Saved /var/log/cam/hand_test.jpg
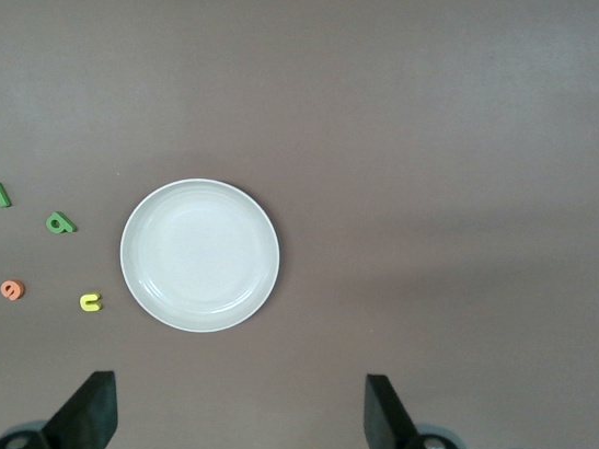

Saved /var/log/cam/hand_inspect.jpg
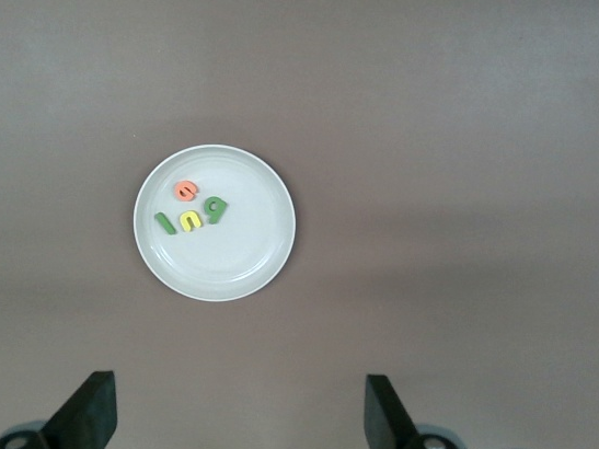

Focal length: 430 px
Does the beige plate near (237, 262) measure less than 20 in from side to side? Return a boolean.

true

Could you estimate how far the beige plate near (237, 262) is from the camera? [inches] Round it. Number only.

22

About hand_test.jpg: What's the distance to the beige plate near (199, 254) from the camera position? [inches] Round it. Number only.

22

